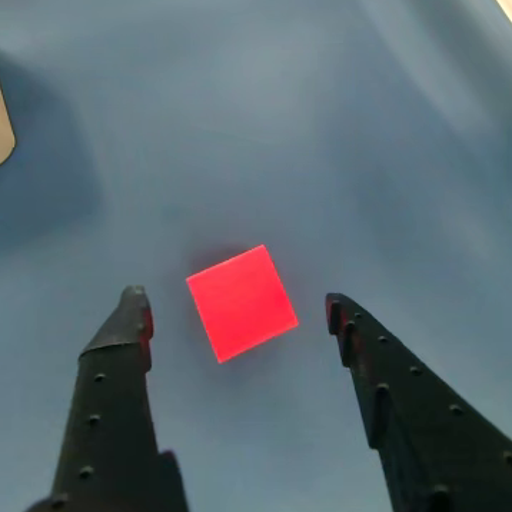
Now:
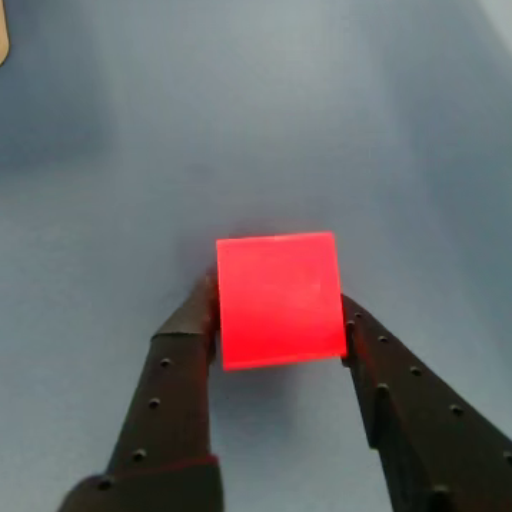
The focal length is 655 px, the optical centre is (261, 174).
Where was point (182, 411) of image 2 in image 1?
on the gripper
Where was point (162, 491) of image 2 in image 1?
on the gripper
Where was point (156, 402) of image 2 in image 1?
on the gripper
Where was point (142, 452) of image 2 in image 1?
on the gripper
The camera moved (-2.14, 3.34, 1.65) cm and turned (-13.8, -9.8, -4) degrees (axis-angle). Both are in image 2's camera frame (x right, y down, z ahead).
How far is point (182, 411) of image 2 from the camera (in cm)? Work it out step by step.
In image 1: it moves with the camera, so can't triangulate
Depth by eye ≈ 9.6 cm
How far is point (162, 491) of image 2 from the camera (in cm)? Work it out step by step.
In image 1: it moves with the camera, so can't triangulate
Depth by eye ≈ 7.6 cm
